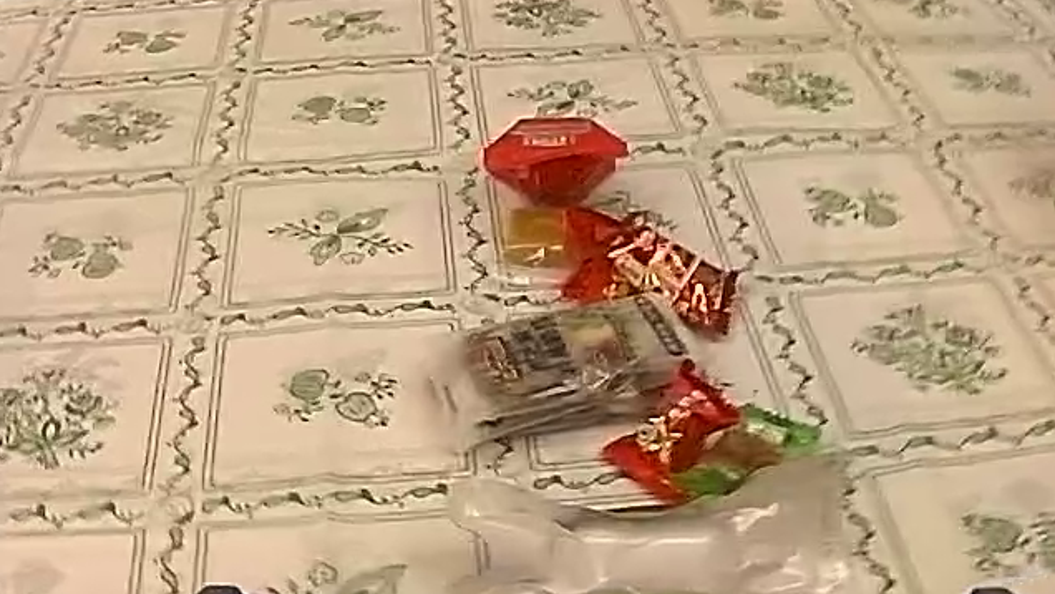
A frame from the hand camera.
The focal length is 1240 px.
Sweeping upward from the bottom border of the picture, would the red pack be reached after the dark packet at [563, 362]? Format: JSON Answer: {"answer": "yes"}
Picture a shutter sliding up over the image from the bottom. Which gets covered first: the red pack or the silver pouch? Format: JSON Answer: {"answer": "the silver pouch"}
